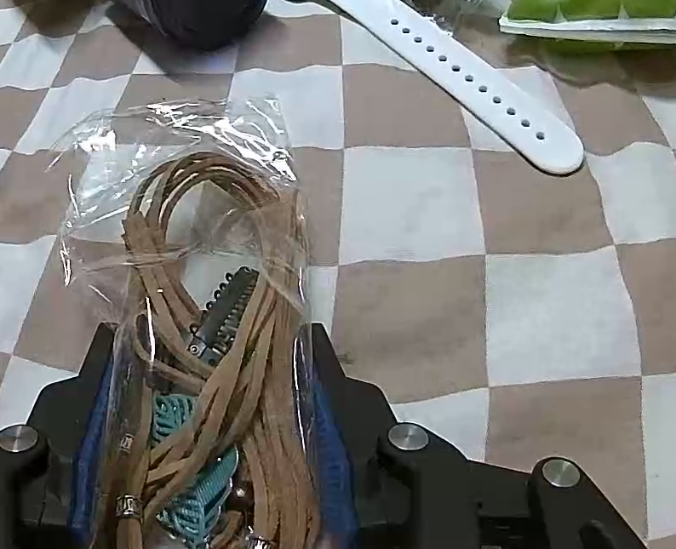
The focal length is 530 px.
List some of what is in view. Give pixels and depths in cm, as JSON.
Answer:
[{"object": "white watch", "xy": [423, 55], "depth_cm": 18.5}]

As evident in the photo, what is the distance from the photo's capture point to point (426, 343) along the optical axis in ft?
0.426

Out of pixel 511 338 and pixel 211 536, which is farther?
pixel 511 338

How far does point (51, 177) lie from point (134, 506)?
12.2 cm

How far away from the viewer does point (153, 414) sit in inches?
3.75

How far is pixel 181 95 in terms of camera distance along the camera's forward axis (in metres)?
0.177

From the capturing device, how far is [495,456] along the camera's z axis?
0.115 metres

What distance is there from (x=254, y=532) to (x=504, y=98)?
15.5 centimetres

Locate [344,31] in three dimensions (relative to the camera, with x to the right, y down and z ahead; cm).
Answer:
(0.6, -9.7, 19.7)

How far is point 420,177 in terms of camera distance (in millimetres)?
156

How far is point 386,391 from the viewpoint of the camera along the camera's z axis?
12.4 cm

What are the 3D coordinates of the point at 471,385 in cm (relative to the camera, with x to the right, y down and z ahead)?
(3.3, 2.7, 12.4)

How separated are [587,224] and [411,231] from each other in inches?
2.27

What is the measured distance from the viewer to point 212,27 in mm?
187

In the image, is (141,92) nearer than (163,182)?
No

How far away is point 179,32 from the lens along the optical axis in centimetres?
18.1

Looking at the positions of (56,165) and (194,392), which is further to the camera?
(56,165)

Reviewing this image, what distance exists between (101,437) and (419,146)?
127mm
